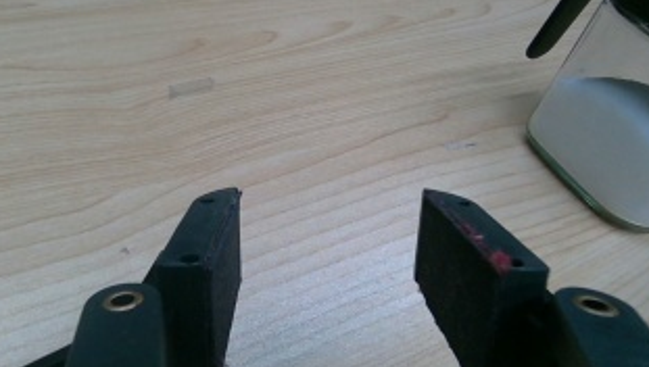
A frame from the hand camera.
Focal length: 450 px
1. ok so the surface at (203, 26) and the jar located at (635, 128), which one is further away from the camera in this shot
The surface at (203, 26)
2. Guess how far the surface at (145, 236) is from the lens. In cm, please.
14.4 cm
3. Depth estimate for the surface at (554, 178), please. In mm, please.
207 mm
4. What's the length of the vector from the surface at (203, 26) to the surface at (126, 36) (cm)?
4.2 cm
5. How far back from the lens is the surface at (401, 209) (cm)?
17.5 cm
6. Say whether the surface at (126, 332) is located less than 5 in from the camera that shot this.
Yes
